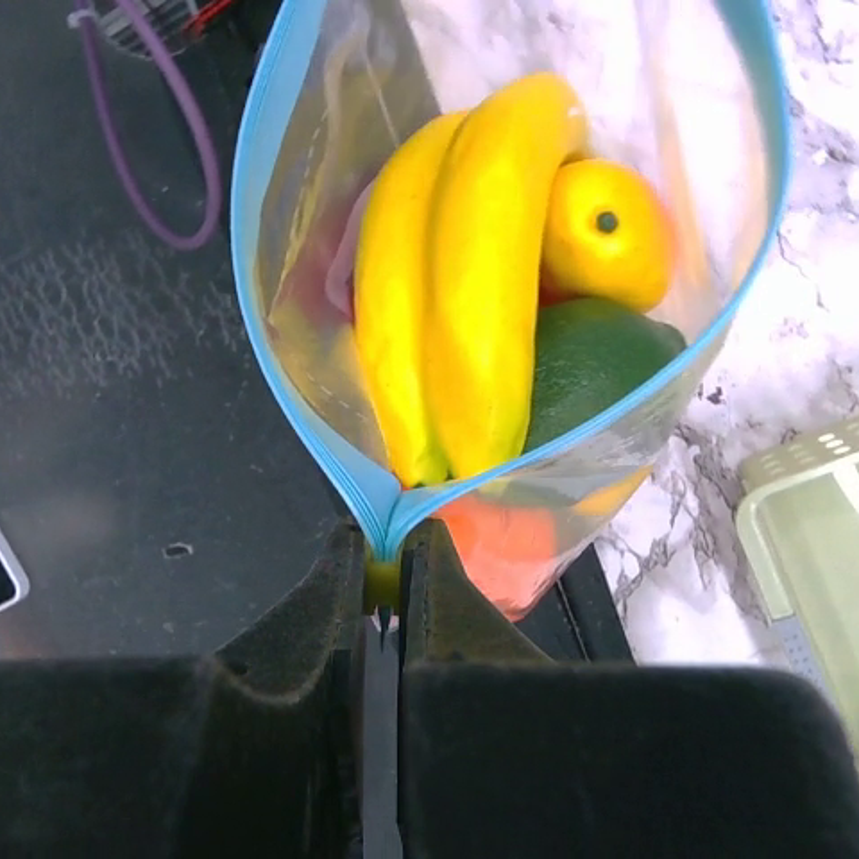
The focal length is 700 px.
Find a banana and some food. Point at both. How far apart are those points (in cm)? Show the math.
Banana: at (394, 224), depth ≈ 21.8 cm
Food: at (609, 246), depth ≈ 22.4 cm
Difference across the image ≈ 6.8 cm
Depth difference = 22.4 − 21.8 = 0.6 cm
Straight-line distance = √(difference across the image² + depth difference²) = √(6.8² + 0.6²) = 6.8 cm
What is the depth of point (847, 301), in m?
0.37
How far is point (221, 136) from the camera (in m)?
0.43
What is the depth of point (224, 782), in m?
0.04
